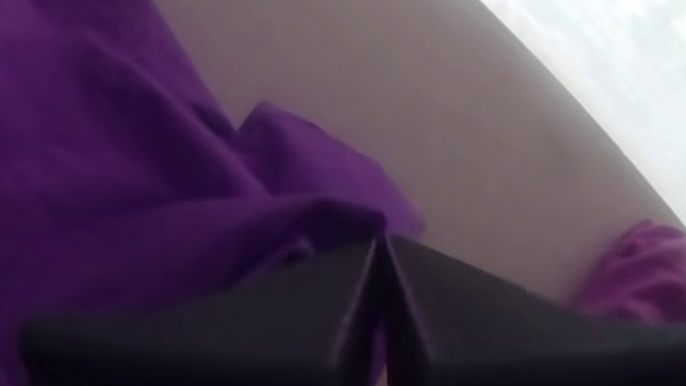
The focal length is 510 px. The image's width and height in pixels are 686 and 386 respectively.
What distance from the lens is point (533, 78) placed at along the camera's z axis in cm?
29.0

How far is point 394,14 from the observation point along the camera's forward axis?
272 mm

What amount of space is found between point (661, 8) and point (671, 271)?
0.30 meters

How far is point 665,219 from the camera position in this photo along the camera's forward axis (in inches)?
11.66

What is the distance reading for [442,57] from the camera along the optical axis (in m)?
0.27

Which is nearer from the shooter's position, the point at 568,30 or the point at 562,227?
the point at 562,227

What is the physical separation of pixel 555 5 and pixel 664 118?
17.2 centimetres

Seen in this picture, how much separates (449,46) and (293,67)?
0.306 feet

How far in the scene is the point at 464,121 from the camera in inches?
10.50

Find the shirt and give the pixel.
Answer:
(41, 145)

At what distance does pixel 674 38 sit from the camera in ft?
1.33

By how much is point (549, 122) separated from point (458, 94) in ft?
0.21

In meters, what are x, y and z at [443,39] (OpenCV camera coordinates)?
(0.057, -0.087, 0.278)

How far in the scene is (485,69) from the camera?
281mm

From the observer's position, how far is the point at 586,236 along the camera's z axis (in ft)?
0.89

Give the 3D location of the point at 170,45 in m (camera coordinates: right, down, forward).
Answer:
(-0.082, -0.066, 0.223)
